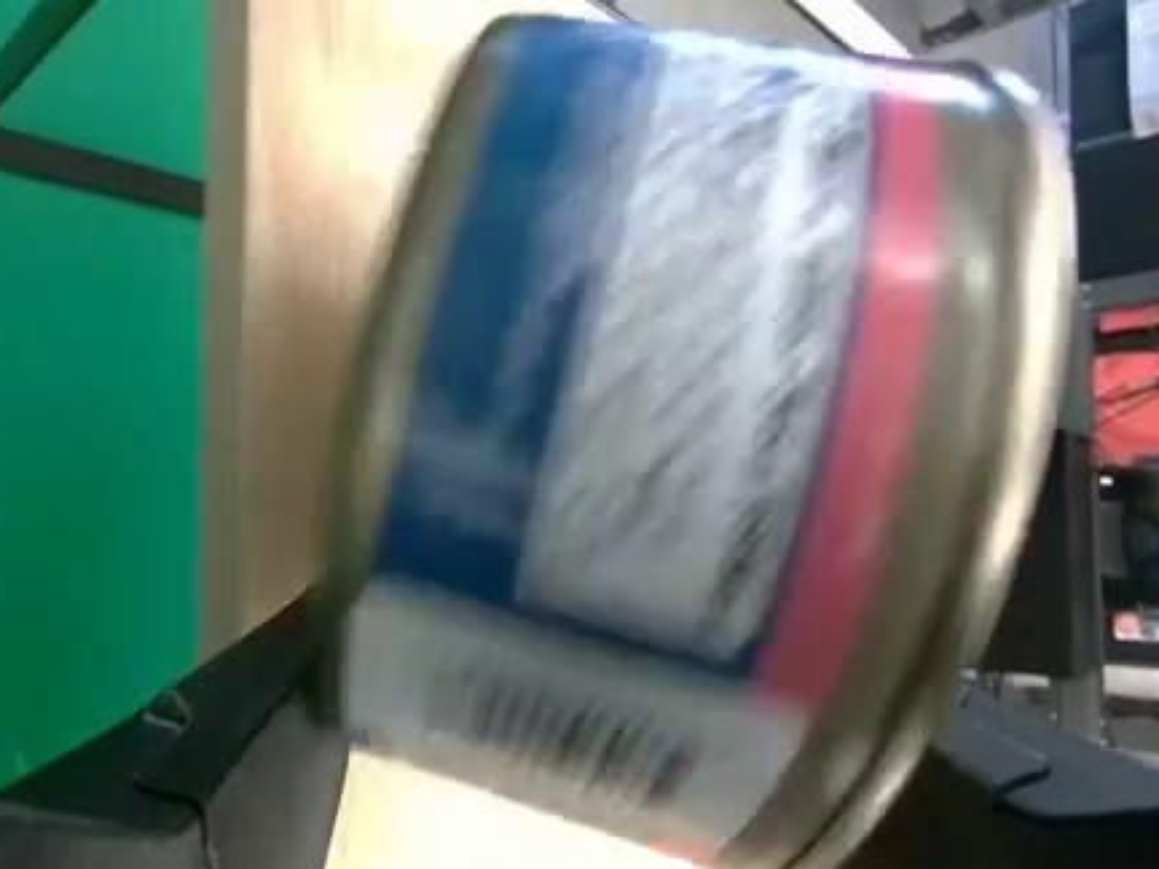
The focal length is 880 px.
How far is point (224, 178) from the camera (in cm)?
11.9
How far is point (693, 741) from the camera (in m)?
0.07
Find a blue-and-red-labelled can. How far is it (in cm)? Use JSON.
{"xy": [701, 406], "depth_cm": 6.2}
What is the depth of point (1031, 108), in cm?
6.5
